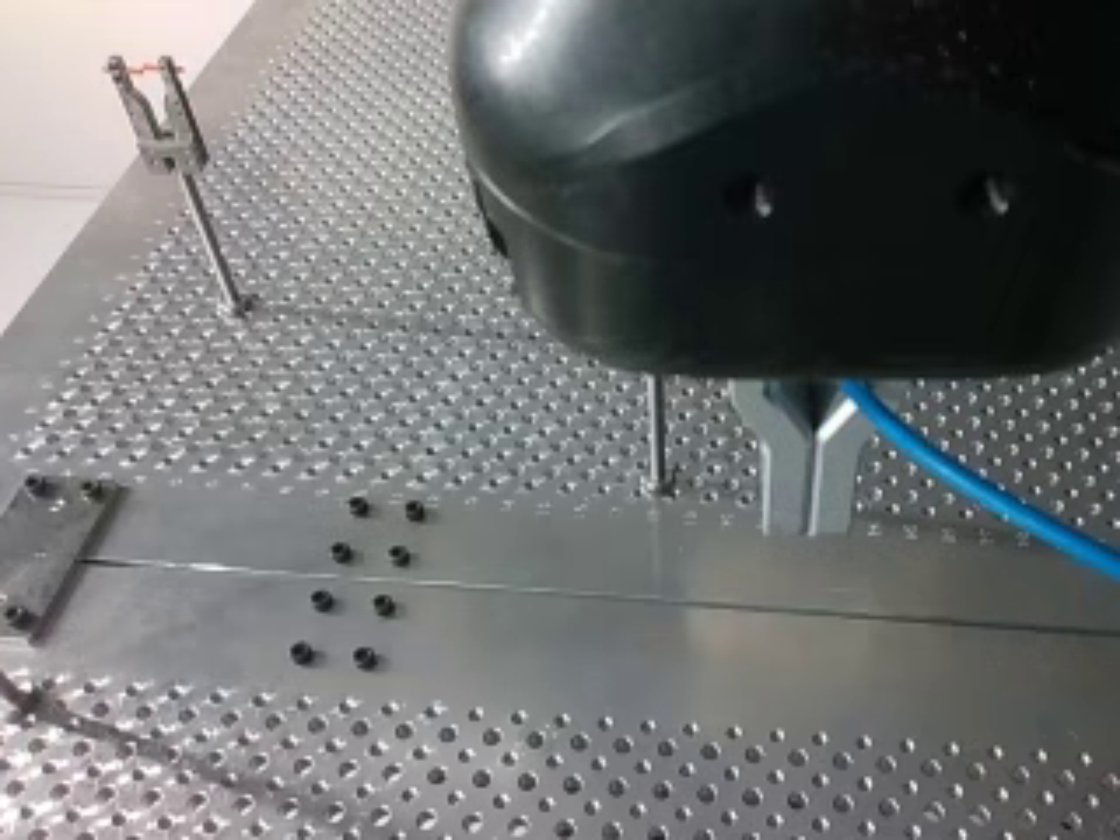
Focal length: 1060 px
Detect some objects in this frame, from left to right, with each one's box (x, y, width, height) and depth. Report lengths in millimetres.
thin metal rod: [178, 172, 67, 143]; 666 mm
thin metal rod: [644, 374, 28, 120]; 585 mm

